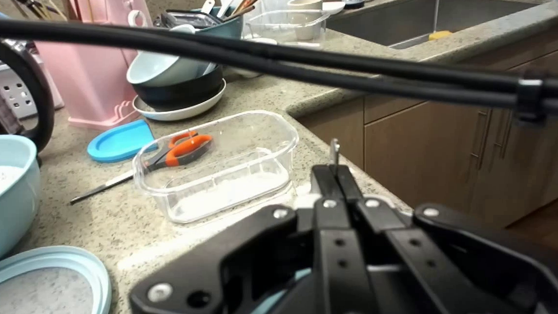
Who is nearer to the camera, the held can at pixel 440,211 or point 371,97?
The camera can't see the held can from here.
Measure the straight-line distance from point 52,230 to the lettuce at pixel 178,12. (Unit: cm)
No lettuce in view, so I can't say.
